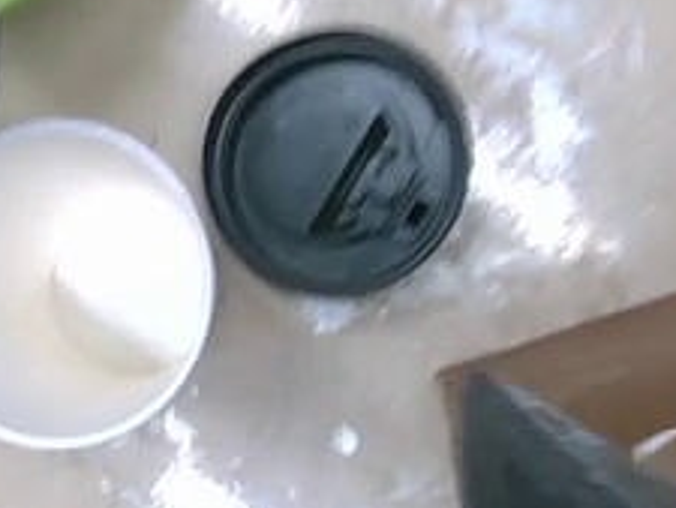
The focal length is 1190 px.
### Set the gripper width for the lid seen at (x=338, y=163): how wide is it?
91 mm.

